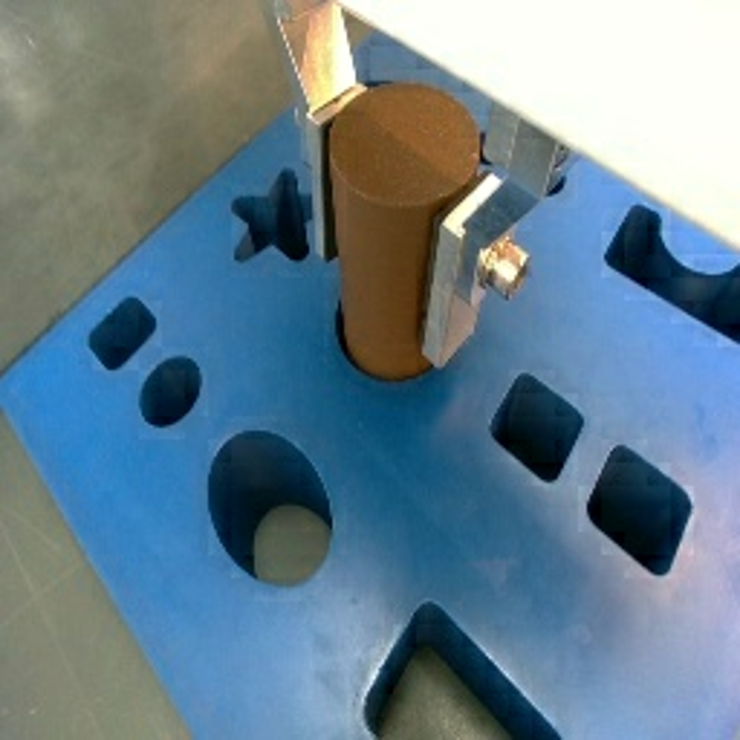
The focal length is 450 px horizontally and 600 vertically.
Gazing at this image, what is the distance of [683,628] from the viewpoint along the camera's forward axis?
0.374ft

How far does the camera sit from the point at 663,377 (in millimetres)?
144

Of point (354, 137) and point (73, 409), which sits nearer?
point (354, 137)

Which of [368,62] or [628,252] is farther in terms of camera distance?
[368,62]

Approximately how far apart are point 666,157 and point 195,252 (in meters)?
0.169

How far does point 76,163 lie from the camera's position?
9.22 inches

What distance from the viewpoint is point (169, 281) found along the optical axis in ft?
0.600

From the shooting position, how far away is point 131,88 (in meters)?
0.246

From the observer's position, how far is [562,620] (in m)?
0.118

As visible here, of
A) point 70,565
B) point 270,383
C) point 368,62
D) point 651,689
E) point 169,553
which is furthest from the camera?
point 368,62

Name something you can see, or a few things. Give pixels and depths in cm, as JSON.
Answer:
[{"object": "smooth wooden peg", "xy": [394, 229], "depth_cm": 11.8}, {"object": "blue block", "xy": [174, 594], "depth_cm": 13.0}]

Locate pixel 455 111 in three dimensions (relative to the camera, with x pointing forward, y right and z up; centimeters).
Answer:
(12.9, 2.7, 5.6)

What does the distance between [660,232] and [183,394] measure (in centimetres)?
18.9

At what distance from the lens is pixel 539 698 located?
0.111m

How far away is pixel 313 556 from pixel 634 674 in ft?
0.363

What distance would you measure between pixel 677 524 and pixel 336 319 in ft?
0.389

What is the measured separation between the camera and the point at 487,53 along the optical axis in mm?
76

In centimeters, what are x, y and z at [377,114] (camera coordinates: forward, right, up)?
(13.0, 0.5, 5.6)
